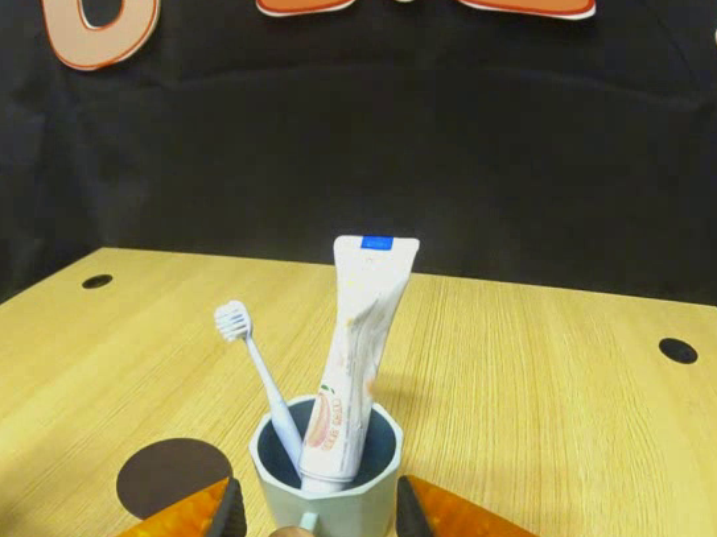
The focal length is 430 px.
From this vantage point, how far off is the spot at pixel (x=641, y=235)? I need it in millimetres. Just the number. -> 430
distance from camera to the spot at pixel (x=349, y=189)? I need it in millimetres. Just the number. -> 520
What's the depth of the spot at pixel (x=609, y=374) in this frame? I need it in millimetres. Just the number. -> 349
If I'm looking through this camera, how far away is the spot at pixel (x=436, y=56)? I need it in millimetres. Just the number. -> 388
If you measured straight from the spot at pixel (x=99, y=294) to the spot at pixel (x=349, y=189) with a ruler, what would you get? I need it in millimetres. Just the number. -> 402
How much distance separates the camera from the spot at pixel (x=99, y=294)? I need it in millimetres. Just the number. -> 546
i need the depth for the spot at pixel (x=15, y=418)
I need it in millimetres. Just the number. -> 291
